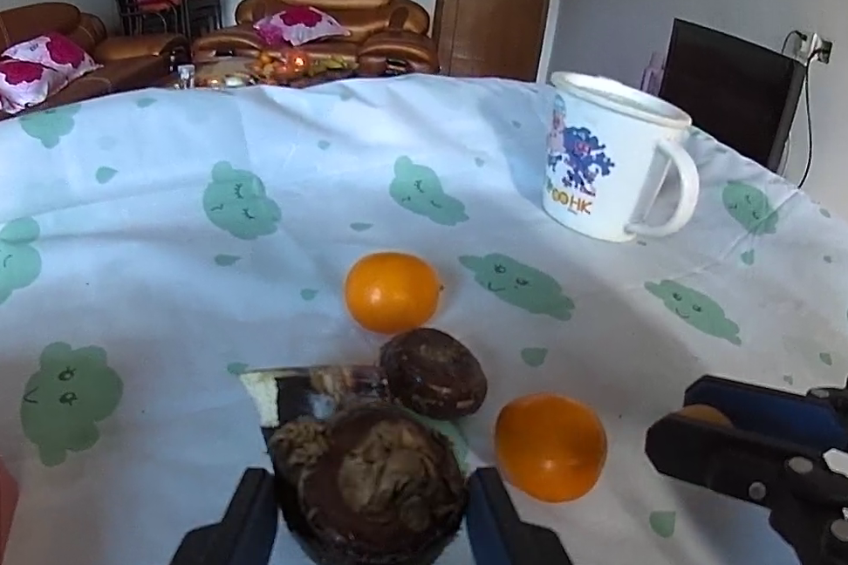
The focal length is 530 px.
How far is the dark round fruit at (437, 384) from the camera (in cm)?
19.3
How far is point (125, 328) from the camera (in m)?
0.220
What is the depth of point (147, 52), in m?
2.671
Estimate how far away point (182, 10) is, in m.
3.026
